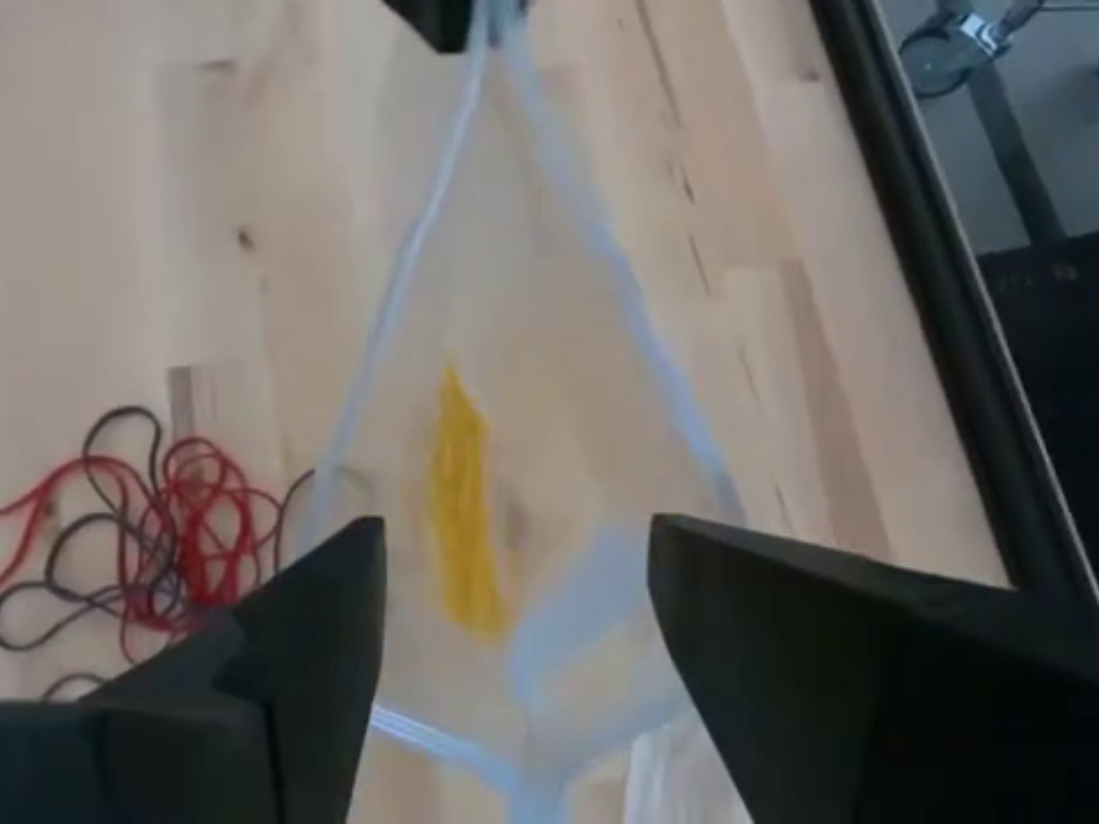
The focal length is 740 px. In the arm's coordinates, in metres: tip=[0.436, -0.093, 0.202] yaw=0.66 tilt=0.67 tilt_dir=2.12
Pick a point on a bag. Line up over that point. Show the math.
Bag: at (518, 445)
Spot straight below the gripper: (431, 613)
Error right in the image ≈ 0.037 m
Error up in the image ≈ 0.071 m
Image right, in the arm's axes = (cos(yaw), sin(yaw)) = (cos(0.66), sin(0.66)) = (0.790, 0.613)
Image up, in the arm's axes = (-sin(yaw), cos(yaw)) = (-0.613, 0.790)
Move = error right × image right + error up × image up = 0.037 × (0.790, 0.613) + 0.071 × (-0.613, 0.790) = (-0.014, 0.079) m
Goal = tip + move = (0.436, -0.093) + (-0.014, 0.079) = (0.422, -0.014) m
Length of the move = √((-0.014)² + 0.079²) = 0.080 m
Lined up before the move (within 0.02 m)? 0.080 ≥ 0.02, so no
